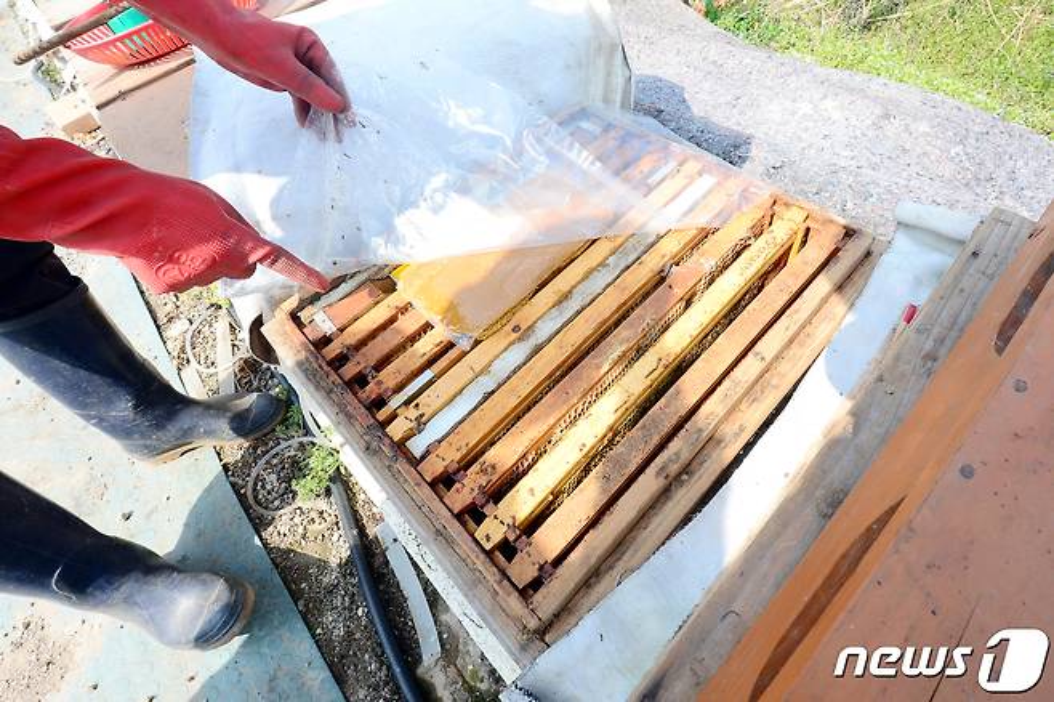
When you look at this photo, can you tell me which of the two, the surface at <611, 428> or the surface at <388, 112>, is positioned farther away from the camera that took it?
[a] the surface at <388, 112> [b] the surface at <611, 428>
Answer: a
Is the beehive box @ <583, 393> set back farther from the camera than the surface at <984, 540>?
[a] Yes [b] No
Answer: a
camera to the surface at <24, 569> distance pls
[a] 129 cm [b] 270 cm [c] 62 cm
Answer: c
How far is the surface at <611, 428> away from the beehive box @ <583, 393>?
[a] 4 cm [b] 8 cm
Answer: a
What is the direct line distance between the surface at <388, 112> and the surface at <984, 540>?
[a] 61 cm [b] 28 cm
Answer: a
